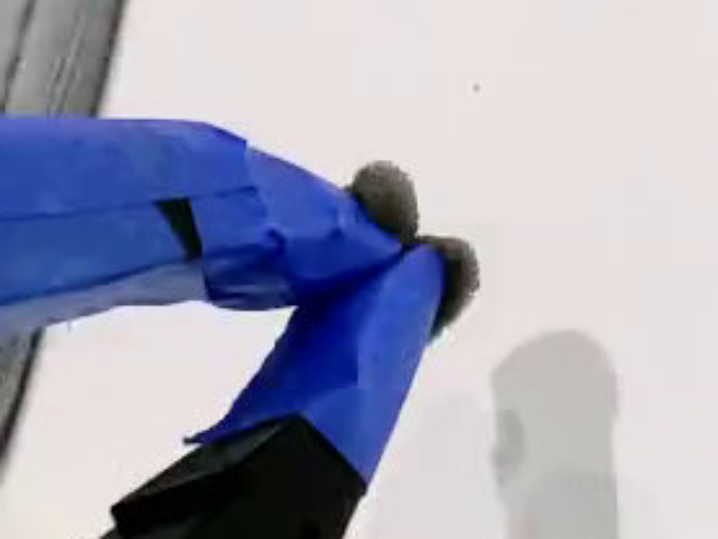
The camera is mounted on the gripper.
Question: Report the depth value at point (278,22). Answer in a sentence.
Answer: Point (278,22) appears at a camera distance of 9.4 in.

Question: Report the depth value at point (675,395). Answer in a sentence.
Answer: Point (675,395) appears at a camera distance of 5.6 in.

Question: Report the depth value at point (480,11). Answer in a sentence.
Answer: Point (480,11) appears at a camera distance of 7.5 in.

